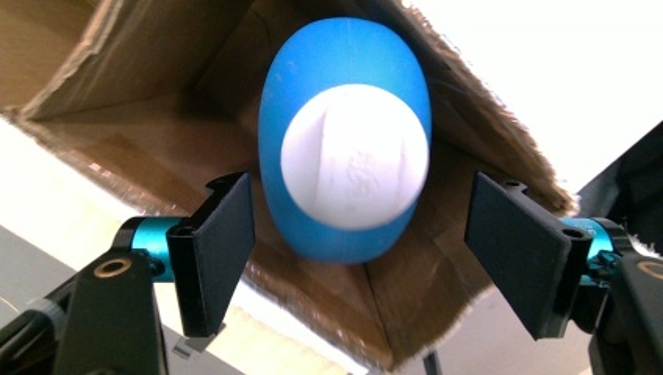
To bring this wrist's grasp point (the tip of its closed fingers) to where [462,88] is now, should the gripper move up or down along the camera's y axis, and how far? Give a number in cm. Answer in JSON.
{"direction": "up", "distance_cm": 4.0}

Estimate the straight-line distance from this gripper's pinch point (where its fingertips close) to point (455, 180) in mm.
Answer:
76

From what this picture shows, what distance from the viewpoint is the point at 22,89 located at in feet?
0.33

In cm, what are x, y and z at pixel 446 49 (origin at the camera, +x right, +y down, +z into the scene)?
(3.0, -3.6, 8.8)

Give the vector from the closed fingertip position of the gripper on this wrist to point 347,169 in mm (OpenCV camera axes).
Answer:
(-6, -11, -42)

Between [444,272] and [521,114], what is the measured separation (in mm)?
192

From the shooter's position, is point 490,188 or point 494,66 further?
point 494,66

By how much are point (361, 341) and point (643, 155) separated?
42.9 cm

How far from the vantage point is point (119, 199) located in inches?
3.69

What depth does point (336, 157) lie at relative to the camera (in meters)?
0.07

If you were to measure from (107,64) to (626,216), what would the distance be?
50.4cm

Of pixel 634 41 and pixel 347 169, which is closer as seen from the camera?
pixel 347 169

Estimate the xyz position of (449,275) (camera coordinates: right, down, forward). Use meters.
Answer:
(0.048, 0.036, 0.138)

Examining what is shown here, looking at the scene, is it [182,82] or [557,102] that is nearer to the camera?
[182,82]

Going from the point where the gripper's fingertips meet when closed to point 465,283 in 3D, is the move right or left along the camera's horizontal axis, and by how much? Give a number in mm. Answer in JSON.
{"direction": "right", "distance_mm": 39}

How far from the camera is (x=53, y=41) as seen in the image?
0.14 meters

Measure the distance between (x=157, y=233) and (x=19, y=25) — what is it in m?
0.12

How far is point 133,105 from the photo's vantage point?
141 mm

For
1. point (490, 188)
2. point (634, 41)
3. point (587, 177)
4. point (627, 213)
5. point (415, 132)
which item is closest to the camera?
point (415, 132)

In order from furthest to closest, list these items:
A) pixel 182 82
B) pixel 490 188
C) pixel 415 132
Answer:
pixel 182 82
pixel 490 188
pixel 415 132

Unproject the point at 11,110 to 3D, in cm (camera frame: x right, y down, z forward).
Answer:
(-8.3, -2.0, 8.8)

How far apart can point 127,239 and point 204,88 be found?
0.628 feet

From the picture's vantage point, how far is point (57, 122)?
0.10 meters

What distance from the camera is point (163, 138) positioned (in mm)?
137

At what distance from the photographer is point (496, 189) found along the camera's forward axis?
3.59 inches

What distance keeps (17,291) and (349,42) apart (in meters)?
0.37

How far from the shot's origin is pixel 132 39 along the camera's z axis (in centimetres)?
10.3
